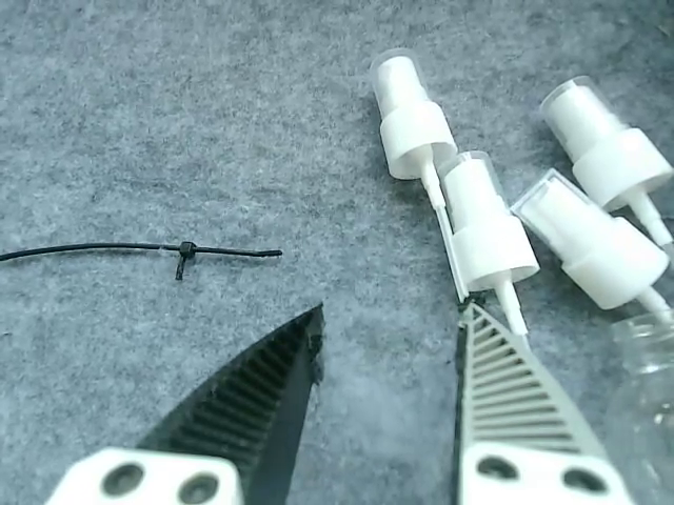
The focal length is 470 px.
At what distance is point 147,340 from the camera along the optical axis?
0.168 m

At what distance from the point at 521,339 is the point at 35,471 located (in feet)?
0.540

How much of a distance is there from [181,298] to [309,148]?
2.83 inches

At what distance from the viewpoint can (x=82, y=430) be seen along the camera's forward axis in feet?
0.532

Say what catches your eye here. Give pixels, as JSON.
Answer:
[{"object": "thin black tie", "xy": [183, 251]}]

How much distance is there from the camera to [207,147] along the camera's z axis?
18.6 centimetres

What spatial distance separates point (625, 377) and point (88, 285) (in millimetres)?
182

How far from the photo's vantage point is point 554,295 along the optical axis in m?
0.153

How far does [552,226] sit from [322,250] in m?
0.074

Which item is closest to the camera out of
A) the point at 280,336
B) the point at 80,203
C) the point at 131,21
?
the point at 280,336

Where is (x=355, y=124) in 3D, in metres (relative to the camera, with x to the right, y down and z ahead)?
(0.007, -0.048, 0.179)

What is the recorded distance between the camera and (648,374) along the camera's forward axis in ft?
0.403

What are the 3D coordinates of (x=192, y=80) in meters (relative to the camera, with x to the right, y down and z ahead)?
(-0.059, -0.070, 0.195)

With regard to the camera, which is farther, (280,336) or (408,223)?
(408,223)

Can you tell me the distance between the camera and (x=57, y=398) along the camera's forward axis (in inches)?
6.56

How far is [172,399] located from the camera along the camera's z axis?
16.1cm

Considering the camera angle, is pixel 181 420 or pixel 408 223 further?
pixel 408 223

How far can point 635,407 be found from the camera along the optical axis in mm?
134
